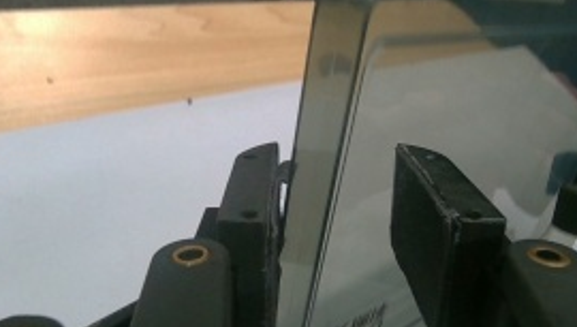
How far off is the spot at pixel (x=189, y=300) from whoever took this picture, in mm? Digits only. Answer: 61
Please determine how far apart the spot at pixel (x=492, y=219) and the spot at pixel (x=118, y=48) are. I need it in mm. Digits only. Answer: 270
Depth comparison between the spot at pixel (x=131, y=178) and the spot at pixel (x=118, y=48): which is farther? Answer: spot at pixel (x=118, y=48)
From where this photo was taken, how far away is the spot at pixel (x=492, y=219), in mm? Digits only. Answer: 71
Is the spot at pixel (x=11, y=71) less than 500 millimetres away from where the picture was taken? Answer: yes
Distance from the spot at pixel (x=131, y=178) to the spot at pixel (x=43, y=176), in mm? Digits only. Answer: 36
